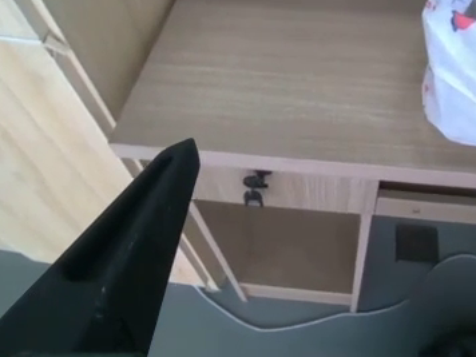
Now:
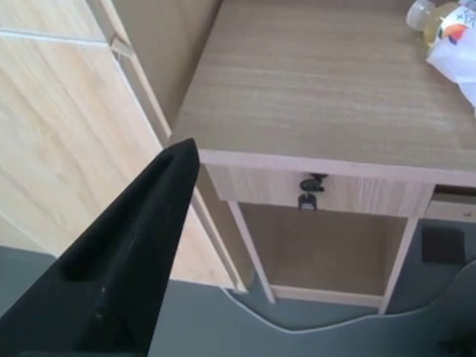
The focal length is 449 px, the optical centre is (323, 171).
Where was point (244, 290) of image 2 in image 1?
[215, 289]
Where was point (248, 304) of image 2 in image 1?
[220, 302]
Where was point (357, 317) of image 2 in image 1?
[329, 315]
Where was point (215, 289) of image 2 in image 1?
[188, 287]
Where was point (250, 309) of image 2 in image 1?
[222, 307]
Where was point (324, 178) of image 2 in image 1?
[267, 175]
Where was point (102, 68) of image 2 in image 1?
[40, 66]
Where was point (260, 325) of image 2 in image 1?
[231, 323]
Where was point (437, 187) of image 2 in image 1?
[385, 184]
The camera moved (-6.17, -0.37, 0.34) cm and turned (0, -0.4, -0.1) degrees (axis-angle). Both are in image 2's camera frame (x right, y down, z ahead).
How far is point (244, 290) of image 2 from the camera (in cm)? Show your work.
In image 1: (215, 289)
Lens distortion: small
With the camera's turn undone = (215, 289) rotated by (0, 0.4, 0.1) degrees = (218, 289)
Shift in x = 218 - 244 = -26 px
Pixels from centre = 218 - 323 = -105 px
Depth = (focal length * move right - pixels from centre * move ahead) / shift = (449 * (-6.17) - (-105) * 0.34) / (-26) = (-2770.33 - (-35.7)) / (-26) = -2734.63 / (-26) = 105.2 cm
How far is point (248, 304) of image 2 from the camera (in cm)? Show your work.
In image 1: (220, 302)
Lens distortion: small
With the camera's turn undone = (220, 302) rotated by (0, 0.4, 0.1) degrees = (223, 302)
Shift in x = 223 - 248 = -25 px
Pixels from centre = 223 - 323 = -100 px
Depth = (focal length * move right - pixels from centre * move ahead) / shift = (449 * (-6.17) - (-100) * 0.34) / (-25) = (-2770.33 - (-34)) / (-25) = -2736.33 / (-25) = 109.5 cm
